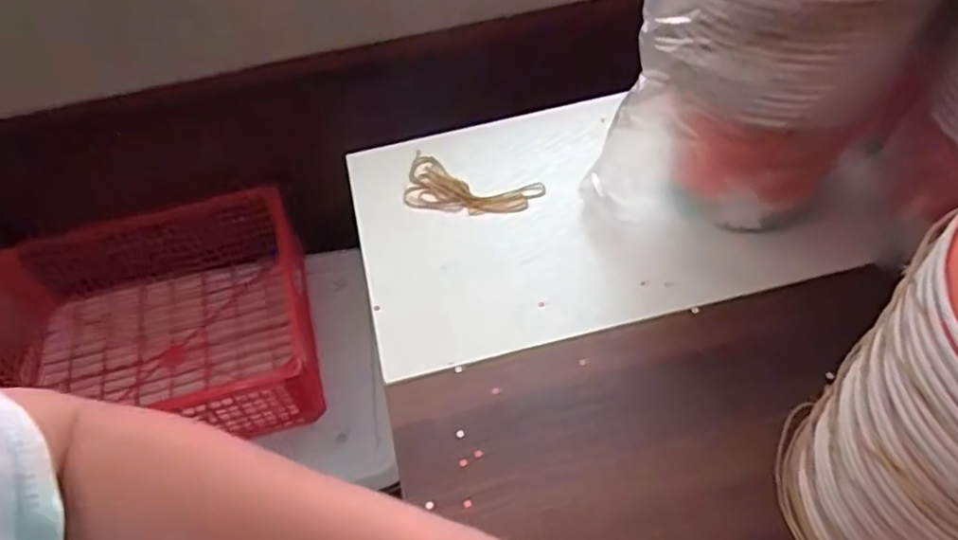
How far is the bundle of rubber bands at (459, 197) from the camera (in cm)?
65.0
